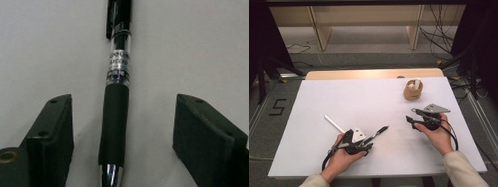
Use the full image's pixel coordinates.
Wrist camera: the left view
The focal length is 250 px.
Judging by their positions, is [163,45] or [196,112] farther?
[163,45]

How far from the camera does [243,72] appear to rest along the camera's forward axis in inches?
5.42

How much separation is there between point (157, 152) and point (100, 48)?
0.069m

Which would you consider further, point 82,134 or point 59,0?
point 59,0

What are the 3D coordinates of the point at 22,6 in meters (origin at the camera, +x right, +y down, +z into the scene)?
(-0.070, -0.059, 0.162)

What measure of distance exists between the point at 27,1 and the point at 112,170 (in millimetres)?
130

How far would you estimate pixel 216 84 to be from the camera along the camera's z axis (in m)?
0.134

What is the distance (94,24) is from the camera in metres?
0.154

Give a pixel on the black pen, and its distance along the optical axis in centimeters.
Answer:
(117,79), 12.0 centimeters

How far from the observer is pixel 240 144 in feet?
0.229

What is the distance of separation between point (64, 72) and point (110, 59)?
0.090 ft

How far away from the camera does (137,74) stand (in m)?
0.135

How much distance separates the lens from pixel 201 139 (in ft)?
0.263

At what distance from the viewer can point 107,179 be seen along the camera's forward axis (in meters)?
0.098

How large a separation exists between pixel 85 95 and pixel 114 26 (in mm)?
45

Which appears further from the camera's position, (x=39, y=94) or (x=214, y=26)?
(x=214, y=26)

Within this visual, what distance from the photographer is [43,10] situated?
0.160m

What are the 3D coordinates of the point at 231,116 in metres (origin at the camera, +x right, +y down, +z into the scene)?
(0.052, 0.011, 0.124)
